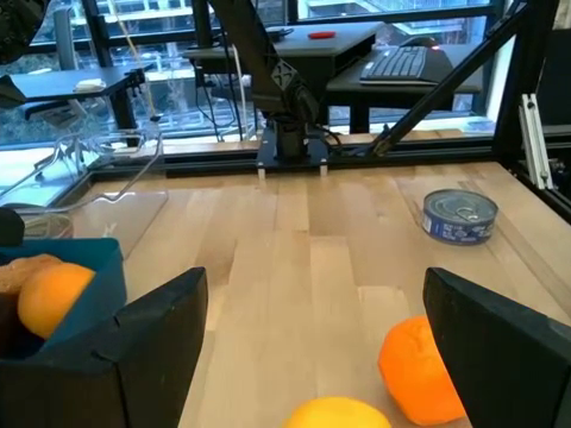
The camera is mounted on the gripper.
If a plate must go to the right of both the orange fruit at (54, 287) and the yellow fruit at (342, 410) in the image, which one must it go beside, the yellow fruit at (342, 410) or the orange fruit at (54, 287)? the yellow fruit
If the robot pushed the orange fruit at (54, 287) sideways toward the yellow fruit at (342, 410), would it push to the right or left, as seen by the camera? right
